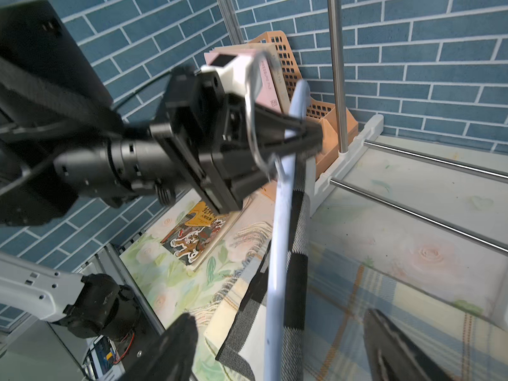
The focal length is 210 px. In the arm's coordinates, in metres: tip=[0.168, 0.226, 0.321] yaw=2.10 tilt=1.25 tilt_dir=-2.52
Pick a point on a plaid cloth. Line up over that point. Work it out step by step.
Plaid cloth: pixel (471, 348)
Where the gripper would land: below the image
Error right in the image ≈ 0.193 m
Error up in the image ≈ 0.037 m
Image right, in the arm's axes = (cos(yaw), sin(yaw)) = (cos(2.10), sin(2.10)) = (-0.505, 0.863)
Image up, in the arm's axes = (-sin(yaw), cos(yaw)) = (-0.863, -0.505)
Move = error right × image right + error up × image up = 0.193 × (-0.505, 0.863) + 0.037 × (-0.863, -0.505) = (-0.129, 0.148) m
Target = tip + move = (0.168, 0.226) + (-0.129, 0.148) = (0.039, 0.374) m
Length of the move = √((-0.129)² + 0.148²) = 0.196 m
Lined up before moving (within 0.02 m)? 0.196 ≥ 0.02, so no
